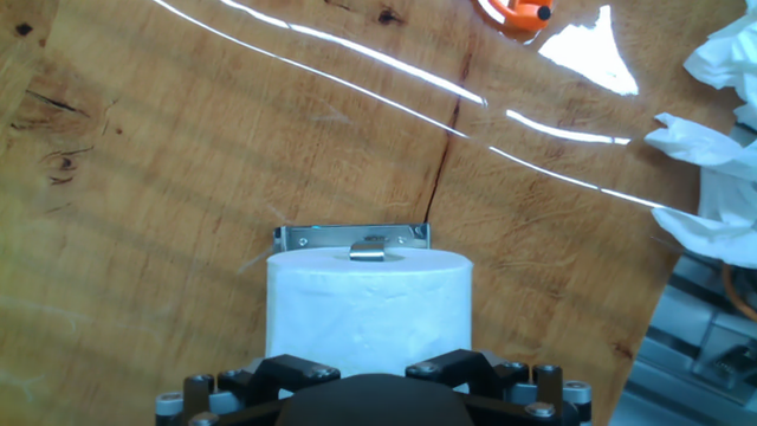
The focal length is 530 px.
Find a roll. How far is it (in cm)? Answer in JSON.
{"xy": [367, 317], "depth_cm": 23.6}
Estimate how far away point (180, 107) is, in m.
0.349
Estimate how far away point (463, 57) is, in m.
0.360
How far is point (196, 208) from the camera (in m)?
0.350
